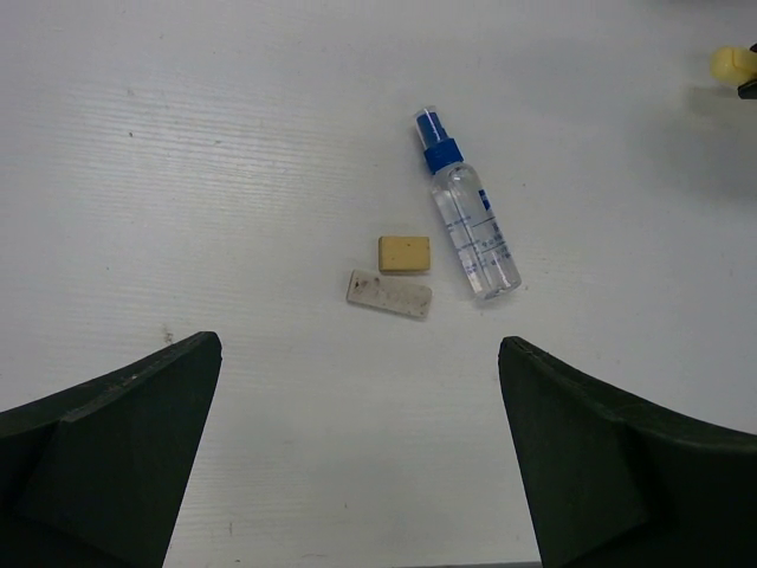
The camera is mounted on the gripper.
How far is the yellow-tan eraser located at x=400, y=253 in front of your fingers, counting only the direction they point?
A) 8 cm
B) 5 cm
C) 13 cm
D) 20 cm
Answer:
C)
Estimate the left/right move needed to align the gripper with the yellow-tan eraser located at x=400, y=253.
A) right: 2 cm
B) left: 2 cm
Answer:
A)
